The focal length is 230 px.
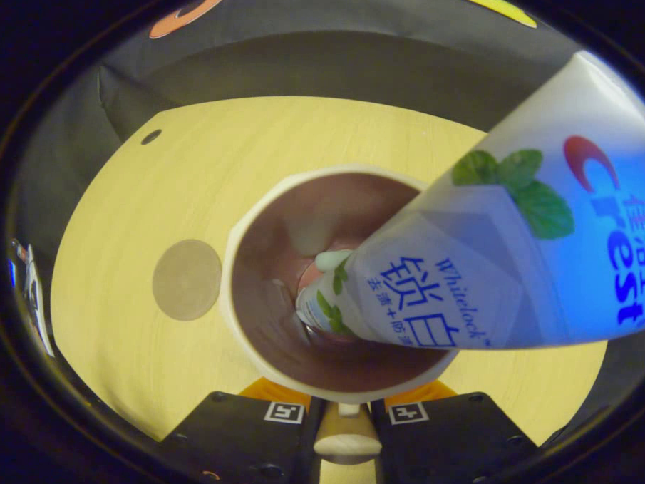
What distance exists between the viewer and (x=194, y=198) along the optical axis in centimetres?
26.9

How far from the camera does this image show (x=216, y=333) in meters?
0.20

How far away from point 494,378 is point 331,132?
0.43 m

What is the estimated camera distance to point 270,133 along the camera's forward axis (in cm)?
31.4

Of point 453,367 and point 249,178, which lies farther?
point 249,178

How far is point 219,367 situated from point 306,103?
1.536 ft

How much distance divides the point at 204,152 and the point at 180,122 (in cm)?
20.9

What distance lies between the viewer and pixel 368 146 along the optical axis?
29.1cm

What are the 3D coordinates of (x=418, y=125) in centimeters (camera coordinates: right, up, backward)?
(15.5, 23.0, -31.6)

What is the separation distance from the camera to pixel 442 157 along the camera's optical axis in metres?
0.28

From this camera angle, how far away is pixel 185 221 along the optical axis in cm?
25.4

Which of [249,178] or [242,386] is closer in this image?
[242,386]

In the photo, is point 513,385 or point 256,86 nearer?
point 513,385

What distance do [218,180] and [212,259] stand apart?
0.13 meters

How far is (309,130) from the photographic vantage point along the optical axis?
0.31m

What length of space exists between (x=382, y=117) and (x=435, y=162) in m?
0.13

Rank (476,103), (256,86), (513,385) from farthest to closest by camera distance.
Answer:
(256,86) → (476,103) → (513,385)

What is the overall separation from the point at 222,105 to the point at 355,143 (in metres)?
0.34

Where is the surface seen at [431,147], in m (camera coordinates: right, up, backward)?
(0.161, 0.166, -0.291)

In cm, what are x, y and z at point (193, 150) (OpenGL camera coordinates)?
(-22.6, 17.6, -31.5)

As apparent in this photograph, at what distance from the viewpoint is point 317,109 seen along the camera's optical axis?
1.109 feet

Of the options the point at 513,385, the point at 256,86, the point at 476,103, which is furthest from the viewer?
the point at 256,86

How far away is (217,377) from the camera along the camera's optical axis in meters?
0.18
